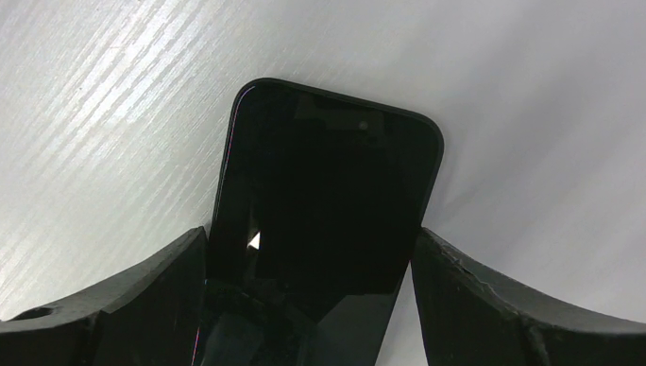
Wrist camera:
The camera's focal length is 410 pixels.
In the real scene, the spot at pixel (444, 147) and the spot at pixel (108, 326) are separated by 11 cm, point to point.
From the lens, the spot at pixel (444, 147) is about 14 cm away.
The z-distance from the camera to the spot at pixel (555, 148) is 15 cm.
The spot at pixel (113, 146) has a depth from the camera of 14 cm.
